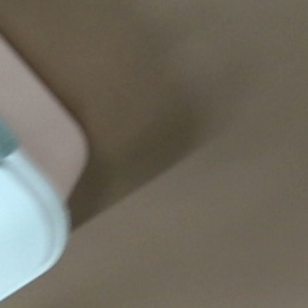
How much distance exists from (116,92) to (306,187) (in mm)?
205

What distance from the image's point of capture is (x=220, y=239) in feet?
1.746

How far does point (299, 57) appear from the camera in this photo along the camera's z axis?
1.417 feet

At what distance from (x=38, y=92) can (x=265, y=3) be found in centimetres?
21.6

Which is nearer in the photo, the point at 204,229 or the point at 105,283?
the point at 204,229

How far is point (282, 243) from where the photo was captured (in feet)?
1.695

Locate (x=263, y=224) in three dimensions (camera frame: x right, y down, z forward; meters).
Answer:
(0.114, 0.073, 0.512)

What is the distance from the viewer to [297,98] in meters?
0.448

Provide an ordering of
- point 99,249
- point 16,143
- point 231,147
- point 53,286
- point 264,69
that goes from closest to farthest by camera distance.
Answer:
point 16,143 → point 264,69 → point 231,147 → point 99,249 → point 53,286

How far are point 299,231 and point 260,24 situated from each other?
8.50 inches

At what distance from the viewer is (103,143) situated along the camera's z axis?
0.512 meters

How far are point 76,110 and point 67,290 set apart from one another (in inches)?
9.28

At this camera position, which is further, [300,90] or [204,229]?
[204,229]

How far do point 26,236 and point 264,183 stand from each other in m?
0.234

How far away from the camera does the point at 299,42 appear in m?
0.426

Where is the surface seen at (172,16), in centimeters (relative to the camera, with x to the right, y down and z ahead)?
(1.7, -11.9, 44.3)

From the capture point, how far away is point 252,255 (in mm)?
531

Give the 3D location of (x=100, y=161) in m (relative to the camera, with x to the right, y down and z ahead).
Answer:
(-0.053, 0.008, 0.522)

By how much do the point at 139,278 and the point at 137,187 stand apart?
121mm

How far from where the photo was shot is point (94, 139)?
513mm

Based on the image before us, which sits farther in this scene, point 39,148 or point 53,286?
point 53,286

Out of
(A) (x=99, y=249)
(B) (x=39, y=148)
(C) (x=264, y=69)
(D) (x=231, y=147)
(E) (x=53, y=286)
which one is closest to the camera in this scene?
(B) (x=39, y=148)

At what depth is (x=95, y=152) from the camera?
1.702 feet
